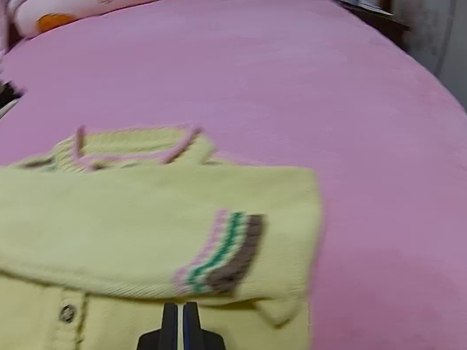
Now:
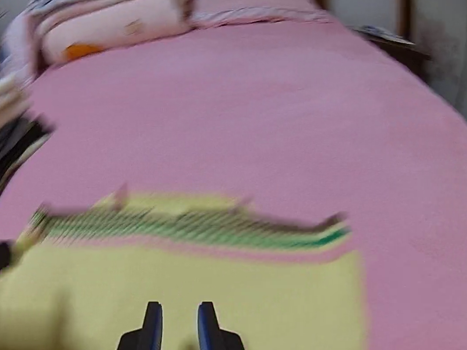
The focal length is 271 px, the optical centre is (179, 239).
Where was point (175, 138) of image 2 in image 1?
[138, 88]
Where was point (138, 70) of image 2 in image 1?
[107, 35]
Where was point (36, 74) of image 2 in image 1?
[8, 47]
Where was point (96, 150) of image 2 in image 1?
[62, 106]
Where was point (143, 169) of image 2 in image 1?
[105, 117]
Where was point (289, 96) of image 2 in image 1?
[254, 50]
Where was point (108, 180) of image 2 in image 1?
[72, 129]
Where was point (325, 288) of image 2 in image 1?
[283, 210]
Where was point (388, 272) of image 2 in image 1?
[352, 200]
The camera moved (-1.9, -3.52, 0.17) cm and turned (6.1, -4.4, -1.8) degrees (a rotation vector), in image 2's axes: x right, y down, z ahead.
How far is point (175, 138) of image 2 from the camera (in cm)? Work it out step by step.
Match in image 1: (138, 88)
Lens distortion: too large to triangulate
Depth by eye ≈ 35.0 cm
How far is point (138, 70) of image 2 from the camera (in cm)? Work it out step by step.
Match in image 1: (107, 35)
Lens distortion: too large to triangulate
Depth by eye ≈ 60.8 cm
